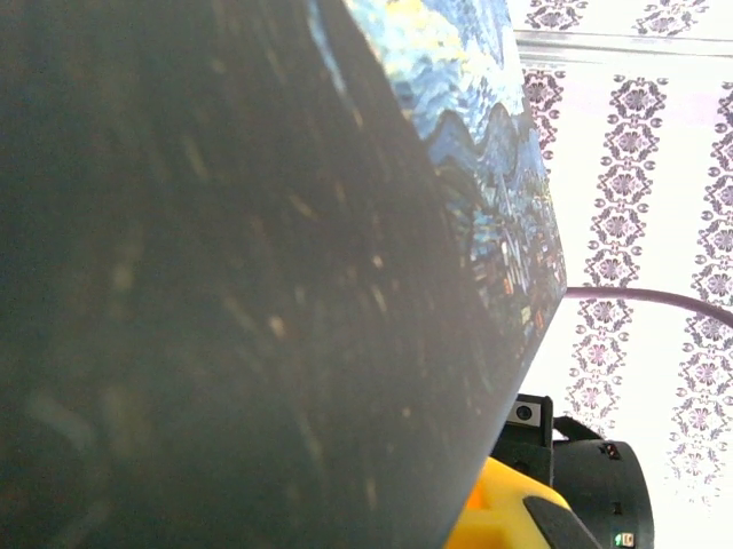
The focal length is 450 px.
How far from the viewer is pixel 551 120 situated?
64.6 cm

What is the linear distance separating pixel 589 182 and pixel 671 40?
20.7cm

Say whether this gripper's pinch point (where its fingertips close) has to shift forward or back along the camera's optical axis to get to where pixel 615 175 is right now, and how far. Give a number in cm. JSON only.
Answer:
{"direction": "forward", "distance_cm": 53.1}

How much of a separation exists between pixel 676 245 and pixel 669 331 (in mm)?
117

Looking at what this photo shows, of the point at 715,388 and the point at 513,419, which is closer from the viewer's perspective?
the point at 513,419

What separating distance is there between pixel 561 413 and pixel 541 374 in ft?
0.193

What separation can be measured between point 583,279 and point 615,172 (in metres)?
0.158

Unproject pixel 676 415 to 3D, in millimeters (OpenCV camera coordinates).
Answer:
(421, 182, 590)

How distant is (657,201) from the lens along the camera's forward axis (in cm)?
61.3

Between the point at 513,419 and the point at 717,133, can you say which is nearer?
the point at 513,419

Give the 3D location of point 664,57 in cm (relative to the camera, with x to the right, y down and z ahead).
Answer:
(41.7, -30.1, 60.7)

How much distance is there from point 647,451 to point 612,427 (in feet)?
0.171

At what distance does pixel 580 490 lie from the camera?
0.211 m

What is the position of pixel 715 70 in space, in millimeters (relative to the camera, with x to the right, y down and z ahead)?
(479, -280, 600)

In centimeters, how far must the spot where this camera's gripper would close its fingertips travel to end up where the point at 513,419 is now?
10.7

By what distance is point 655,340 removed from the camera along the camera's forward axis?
601 mm

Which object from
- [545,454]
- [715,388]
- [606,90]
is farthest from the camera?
[606,90]

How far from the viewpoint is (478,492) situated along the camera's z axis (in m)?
0.063

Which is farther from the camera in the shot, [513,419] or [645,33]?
[645,33]

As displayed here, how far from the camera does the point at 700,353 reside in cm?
58.9

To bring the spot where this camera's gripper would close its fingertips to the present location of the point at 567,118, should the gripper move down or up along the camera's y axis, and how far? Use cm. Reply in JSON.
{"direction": "up", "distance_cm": 26.4}

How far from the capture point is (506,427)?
17.8 cm

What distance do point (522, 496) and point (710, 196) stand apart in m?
0.716

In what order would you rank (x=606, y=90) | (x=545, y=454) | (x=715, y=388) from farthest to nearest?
(x=606, y=90) → (x=715, y=388) → (x=545, y=454)

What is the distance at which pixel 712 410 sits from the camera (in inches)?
22.93

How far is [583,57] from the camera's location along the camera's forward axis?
2.065ft

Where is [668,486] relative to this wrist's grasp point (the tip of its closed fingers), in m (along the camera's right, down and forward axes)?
(0.407, 0.241, 0.493)
